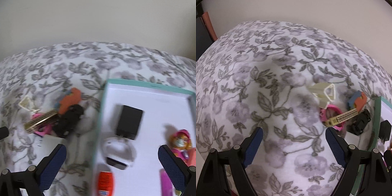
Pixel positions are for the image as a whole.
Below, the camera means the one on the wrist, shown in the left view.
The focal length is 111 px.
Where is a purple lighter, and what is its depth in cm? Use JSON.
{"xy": [166, 188], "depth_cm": 14.6}
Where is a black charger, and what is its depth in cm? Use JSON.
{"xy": [130, 121], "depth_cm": 18.8}
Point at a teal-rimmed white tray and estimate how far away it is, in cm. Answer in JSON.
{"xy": [150, 88], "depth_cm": 24.8}
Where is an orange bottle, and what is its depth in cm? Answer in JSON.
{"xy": [105, 185], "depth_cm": 14.6}
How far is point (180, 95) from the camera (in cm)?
24.9
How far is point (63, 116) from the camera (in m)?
0.204
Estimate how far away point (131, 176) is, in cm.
17.0
